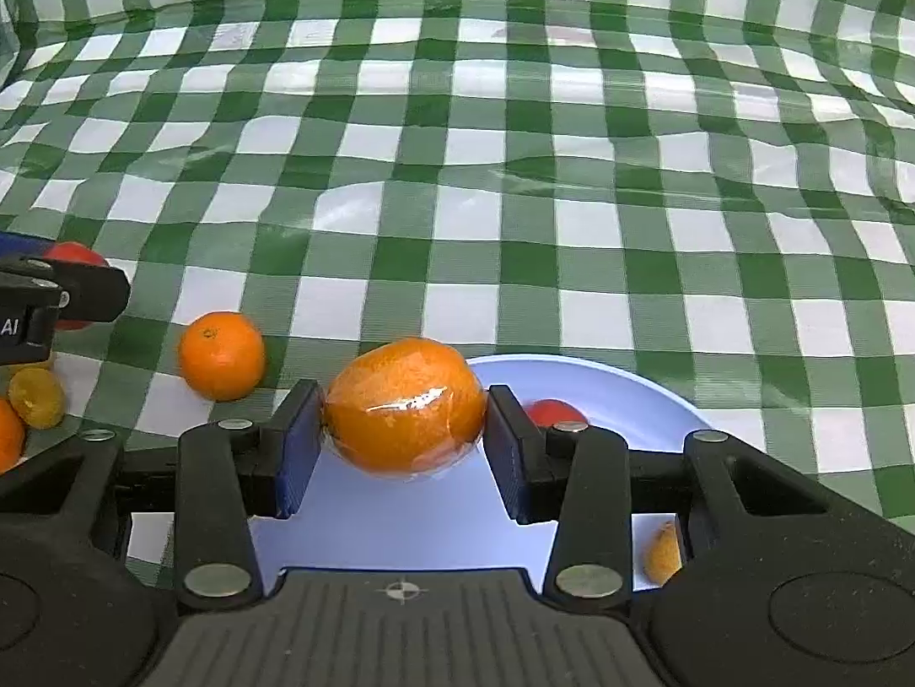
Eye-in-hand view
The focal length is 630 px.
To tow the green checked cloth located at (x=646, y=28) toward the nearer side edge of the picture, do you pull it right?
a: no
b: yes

b

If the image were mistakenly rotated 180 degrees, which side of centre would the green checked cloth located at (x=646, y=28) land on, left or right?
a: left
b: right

a

